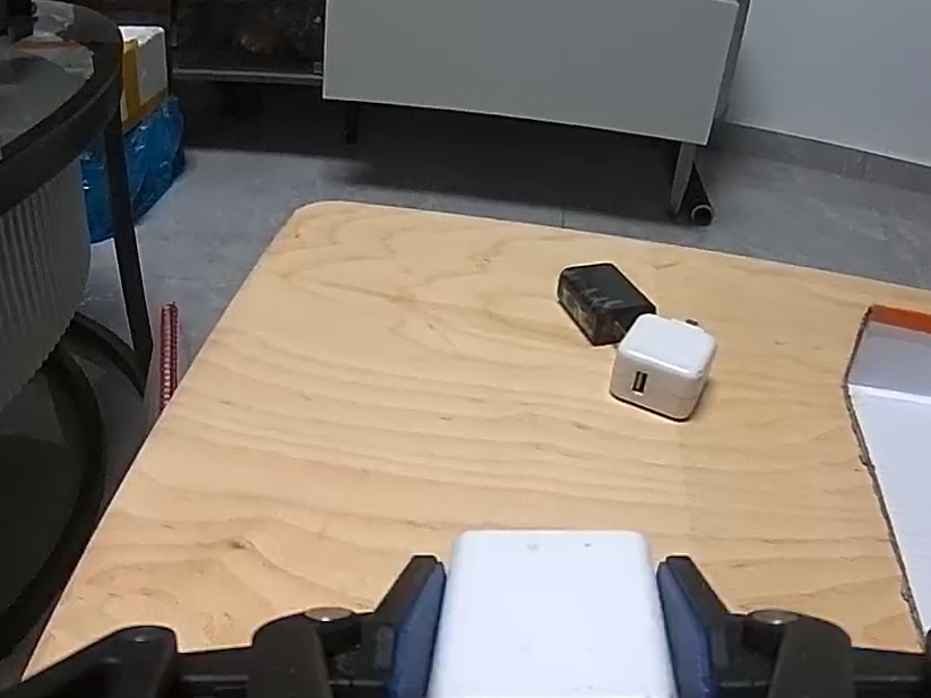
[request] Suppose the lens is sharp at the distance of the white cube at (664, 368). Is the white charger at (553, 677) blurry from being behind the focus or in front of the focus?
A. in front of the focus
B. behind the focus
[reply] A
[request] A time-of-flight sensor at the camera times light round trips. Which gives the shorter round trip: the white cube at (664, 368) or the white charger at (553, 677)?
A. the white cube
B. the white charger
[reply] B
[request] Which has less clearance from the photo's bottom edge, the white cube at (664, 368) or the white charger at (553, 677)?
A. the white cube
B. the white charger
[reply] B
